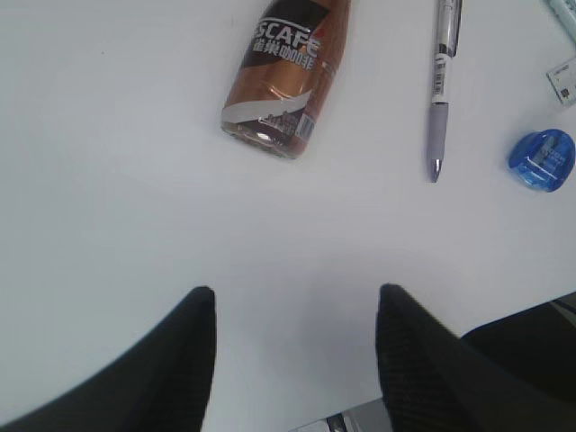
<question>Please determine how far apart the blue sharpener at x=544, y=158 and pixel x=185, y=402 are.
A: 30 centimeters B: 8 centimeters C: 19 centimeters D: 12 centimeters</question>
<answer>A</answer>
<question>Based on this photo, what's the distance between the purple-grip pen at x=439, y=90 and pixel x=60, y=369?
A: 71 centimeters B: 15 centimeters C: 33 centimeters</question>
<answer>C</answer>
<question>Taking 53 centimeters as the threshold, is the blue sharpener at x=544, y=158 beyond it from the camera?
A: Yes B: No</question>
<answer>B</answer>
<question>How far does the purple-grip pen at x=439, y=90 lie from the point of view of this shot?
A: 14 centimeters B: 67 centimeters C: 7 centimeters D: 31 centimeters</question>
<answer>D</answer>
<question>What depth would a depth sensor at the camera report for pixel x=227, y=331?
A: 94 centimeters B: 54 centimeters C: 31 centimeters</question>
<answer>C</answer>
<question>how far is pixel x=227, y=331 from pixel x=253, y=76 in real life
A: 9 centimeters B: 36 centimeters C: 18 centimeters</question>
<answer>C</answer>
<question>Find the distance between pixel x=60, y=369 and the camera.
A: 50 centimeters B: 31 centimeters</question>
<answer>B</answer>
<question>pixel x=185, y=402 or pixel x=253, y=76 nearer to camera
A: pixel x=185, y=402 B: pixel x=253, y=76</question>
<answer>A</answer>
